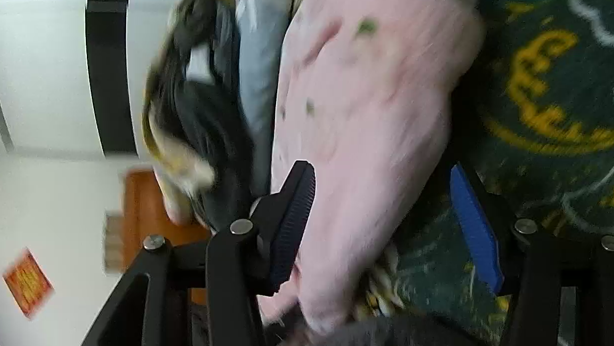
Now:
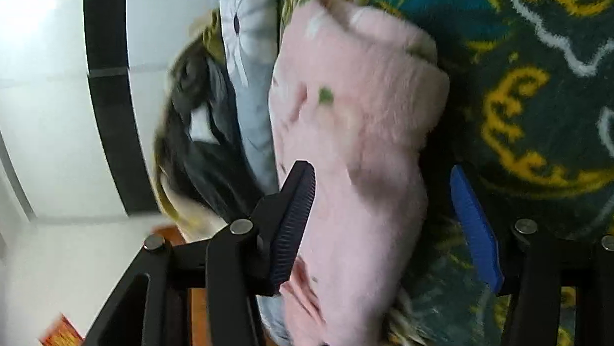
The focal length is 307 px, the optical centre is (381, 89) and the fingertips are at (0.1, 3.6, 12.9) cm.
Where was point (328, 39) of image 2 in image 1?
out of view
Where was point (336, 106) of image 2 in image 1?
[378, 35]
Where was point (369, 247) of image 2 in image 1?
[380, 186]
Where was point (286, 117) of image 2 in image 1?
[302, 57]
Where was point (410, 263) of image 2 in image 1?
[410, 213]
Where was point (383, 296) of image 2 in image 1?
[375, 246]
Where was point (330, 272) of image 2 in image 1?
[324, 215]
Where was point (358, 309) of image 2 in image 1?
[346, 259]
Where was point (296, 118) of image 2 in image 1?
[314, 58]
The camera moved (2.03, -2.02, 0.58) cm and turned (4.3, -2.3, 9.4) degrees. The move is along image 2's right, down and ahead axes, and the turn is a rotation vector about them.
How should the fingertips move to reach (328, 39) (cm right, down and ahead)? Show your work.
Match in image 1: out of view, so can't triangulate
Depth by eye ~ 14.4 cm
Right of the camera = (x - centre x) * depth / focal length = (328 - 381) * 14.4 / 307 = -2.5 cm
Down from the camera = (y - centre y) * depth / focal length = (39 - 89) * 14.4 / 307 = -2.3 cm
From the fingertips = (right, down, depth) - fingertips = (-2.5, -2.3, 14.4) - (0.1, 3.6, 12.9) = (-2.6, -5.9, 1.5) cm
Would the fingertips close on that exact spot? no
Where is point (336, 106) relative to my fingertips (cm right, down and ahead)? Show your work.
Match in image 1: (378, 35)
Lens distortion: small
Corrected for the turn = (378, 35) rotated by (-4.3, 2.3, -9.4) degrees = (383, 59)
Shift in x = 383 - 336 = 47 px
Pixels from centre = 383 - 381 = 2 px
Depth = (focal length * move right - pixels from centre * move ahead) / shift = (307 * 2.03 - 2 * 0.58) / 47 = (623.21 - 1.16) / 47 = 622.05 / 47 = 13.2 cm
Right of the camera = (x - centre x) * depth / focal length = (336 - 381) * 13.2 / 307 = -1.9 cm
Down from the camera = (y - centre y) * depth / focal length = (106 - 89) * 13.2 / 307 = 0.7 cm
From the fingertips = (right, down, depth) - fingertips = (-1.9, 0.7, 13.2) - (0.1, 3.6, 12.9) = (-2.0, -2.9, 0.3) cm
Would the fingertips close on that exact spot? no
